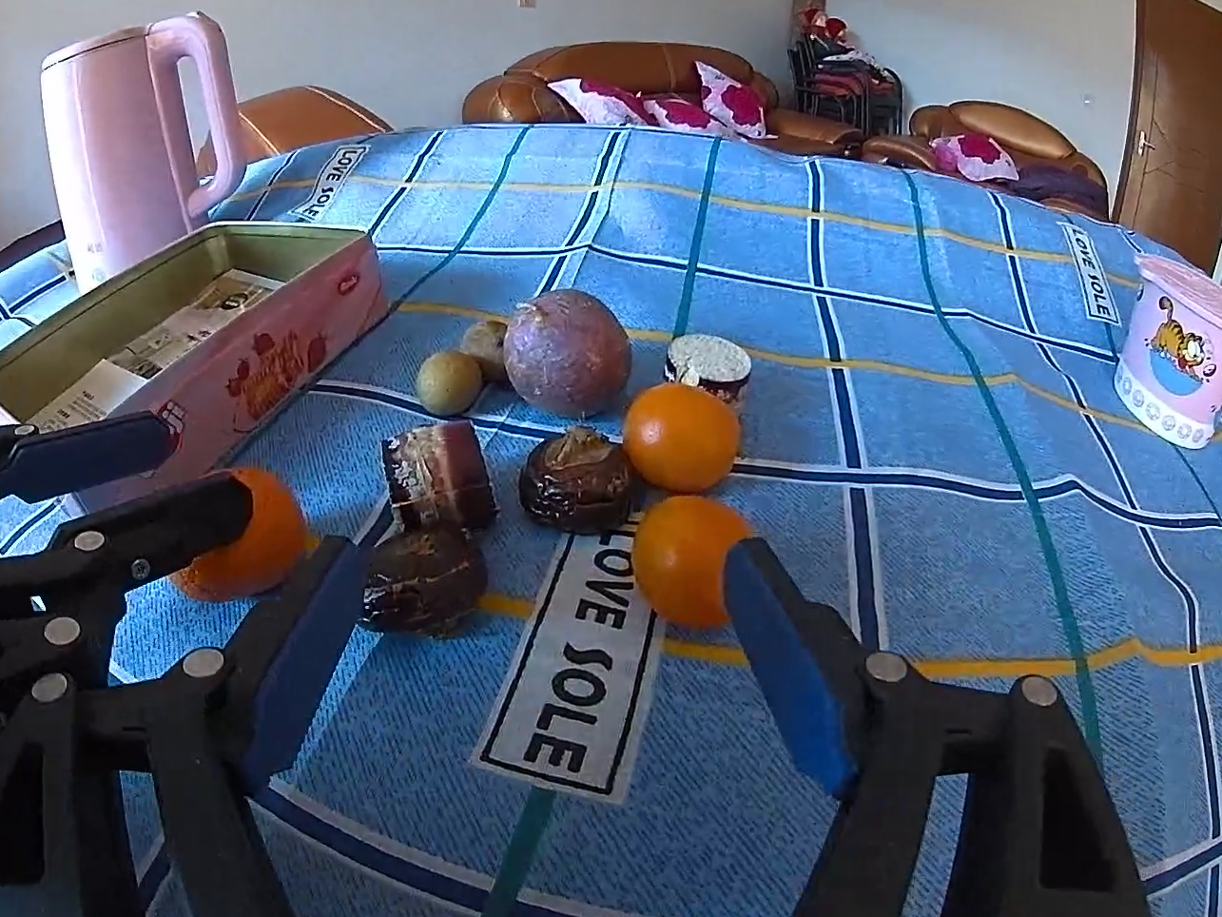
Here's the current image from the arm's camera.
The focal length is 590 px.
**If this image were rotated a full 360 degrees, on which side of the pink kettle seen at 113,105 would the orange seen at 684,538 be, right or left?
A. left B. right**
B

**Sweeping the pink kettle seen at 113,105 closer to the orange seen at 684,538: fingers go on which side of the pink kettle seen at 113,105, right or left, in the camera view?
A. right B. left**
B

